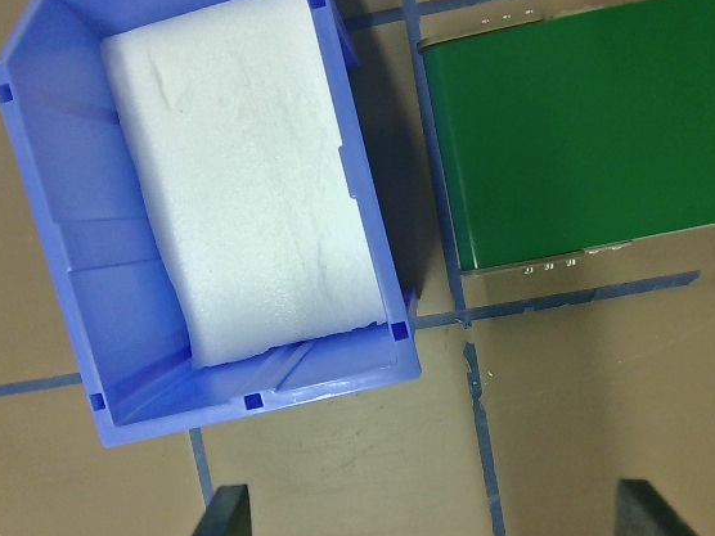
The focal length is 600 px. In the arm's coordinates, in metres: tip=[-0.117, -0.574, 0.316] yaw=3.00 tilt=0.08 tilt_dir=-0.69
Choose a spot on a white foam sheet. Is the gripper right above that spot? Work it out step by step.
White foam sheet: at (221, 90)
Where the gripper would land: (429, 325)
Offset right in the image ≈ -0.149 m
Offset up in the image ≈ 0.183 m
Image right, in the arm's axes = (cos(yaw), sin(yaw)) = (cos(3.00), sin(3.00)) = (-0.990, 0.141)
Image up, in the arm's axes = (-sin(yaw), cos(yaw)) = (-0.141, -0.990)
Move = offset right × image right + offset up × image up = -0.149 × (-0.990, 0.141) + 0.183 × (-0.141, -0.990) = (0.122, -0.202) m
Goal = tip + move = (-0.117, -0.574) + (0.122, -0.202) = (0.005, -0.776) m
Distance to move = √(0.122² + (-0.202)²) = 0.236 m
Lined up (within 0.02 m)? 0.236 ≥ 0.02, so no
